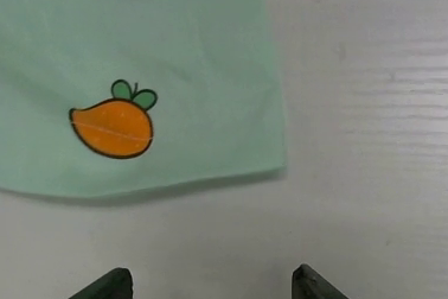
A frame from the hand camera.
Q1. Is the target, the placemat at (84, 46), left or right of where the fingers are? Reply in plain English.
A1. To line up with the placemat at (84, 46), the gripper must shift left.

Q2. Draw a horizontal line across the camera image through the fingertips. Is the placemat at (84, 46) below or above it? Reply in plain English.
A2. The placemat at (84, 46) appears above the fingertips in the camera image.

